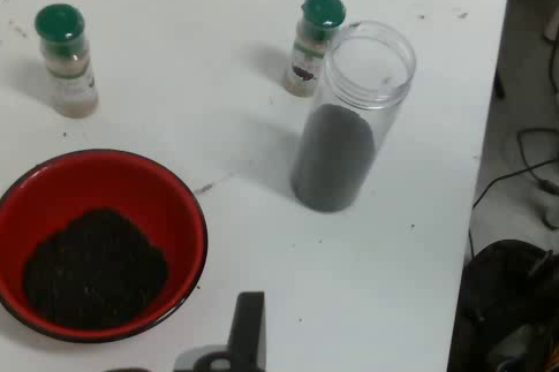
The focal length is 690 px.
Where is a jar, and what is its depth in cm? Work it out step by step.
Location: (364, 84)
Endpoints: (313, 106), (389, 129)
Apparent size = √((389 - 313)² + (129 - 106)²) = 79 px
True size ≈ 5.8 cm
Distance = focal length × true size / apparent size = 690 × 5.8 / 79 = 50.7 cm
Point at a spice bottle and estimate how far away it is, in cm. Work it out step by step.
Location: (59, 21)
Endpoints: (46, 65), (89, 56)
Apparent size = √((89 - 46)² + (65 - 56)²) = 44 px
True size ≈ 3.4 cm
Distance = focal length × true size / apparent size = 690 × 3.4 / 44 = 53.3 cm
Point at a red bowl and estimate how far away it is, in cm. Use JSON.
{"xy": [69, 184], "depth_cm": 54.7}
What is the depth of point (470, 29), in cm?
73.4
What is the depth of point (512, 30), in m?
1.466
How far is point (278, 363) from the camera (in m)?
0.554
